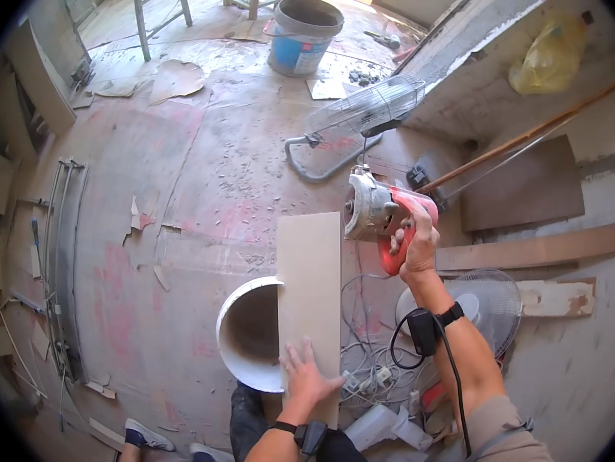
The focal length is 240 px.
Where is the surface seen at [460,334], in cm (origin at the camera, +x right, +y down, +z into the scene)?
(21.9, 15.2, 26.7)

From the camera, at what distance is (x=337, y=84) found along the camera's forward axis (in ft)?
3.39

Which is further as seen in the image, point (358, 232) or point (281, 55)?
point (281, 55)

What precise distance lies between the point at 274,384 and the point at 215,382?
399 millimetres

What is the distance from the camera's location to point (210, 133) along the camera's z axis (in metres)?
0.86

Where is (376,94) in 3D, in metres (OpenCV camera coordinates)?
(0.269, -0.540, 0.798)

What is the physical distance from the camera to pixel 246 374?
527 mm

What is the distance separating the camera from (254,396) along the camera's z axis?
63.7cm

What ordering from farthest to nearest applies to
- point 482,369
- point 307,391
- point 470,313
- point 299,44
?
point 299,44, point 470,313, point 307,391, point 482,369

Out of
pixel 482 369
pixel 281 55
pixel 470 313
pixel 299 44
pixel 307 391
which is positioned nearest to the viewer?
pixel 482 369

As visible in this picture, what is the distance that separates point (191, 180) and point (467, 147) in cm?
151.7

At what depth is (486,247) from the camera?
854 mm

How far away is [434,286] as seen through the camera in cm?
31.6

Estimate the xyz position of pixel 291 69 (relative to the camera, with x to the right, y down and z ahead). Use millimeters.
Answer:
(-83, -745, 912)

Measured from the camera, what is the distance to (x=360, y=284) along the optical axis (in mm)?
956

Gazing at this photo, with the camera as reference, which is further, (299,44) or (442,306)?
(299,44)

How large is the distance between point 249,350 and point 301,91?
109.6 centimetres

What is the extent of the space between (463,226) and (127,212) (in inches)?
63.87

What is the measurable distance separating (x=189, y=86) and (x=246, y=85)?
10.76 inches

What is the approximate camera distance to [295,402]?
0.38 metres

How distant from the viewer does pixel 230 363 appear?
537mm

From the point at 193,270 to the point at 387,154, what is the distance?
1008 mm
